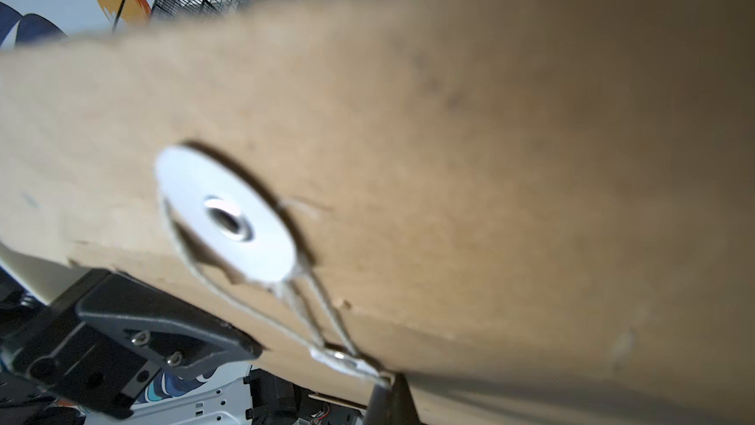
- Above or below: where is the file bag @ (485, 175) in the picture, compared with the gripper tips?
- above
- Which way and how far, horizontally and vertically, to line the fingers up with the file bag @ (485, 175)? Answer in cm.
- right 1.0 cm / up 7.8 cm
